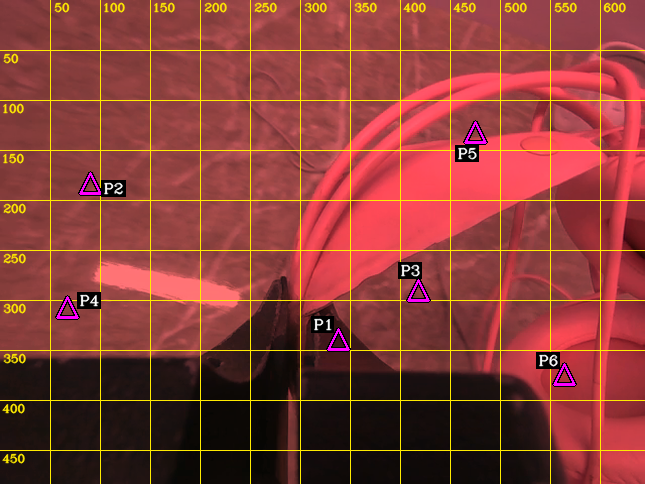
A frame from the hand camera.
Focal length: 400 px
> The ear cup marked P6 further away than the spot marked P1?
Yes
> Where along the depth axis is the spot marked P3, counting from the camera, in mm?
425
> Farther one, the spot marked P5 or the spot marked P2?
spot marked P5
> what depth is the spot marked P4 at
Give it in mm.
353
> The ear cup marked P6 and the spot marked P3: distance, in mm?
243
